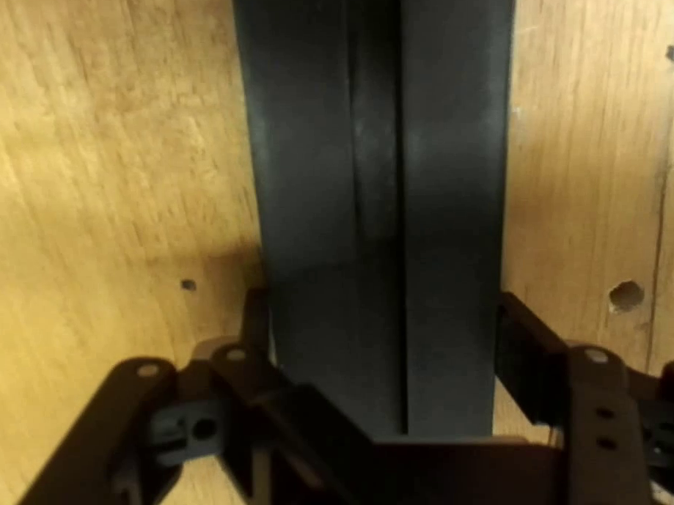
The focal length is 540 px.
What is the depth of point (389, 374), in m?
0.17
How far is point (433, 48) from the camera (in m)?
0.13
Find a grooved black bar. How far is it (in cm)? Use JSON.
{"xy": [457, 9], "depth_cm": 12.6}
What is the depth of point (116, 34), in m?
0.14
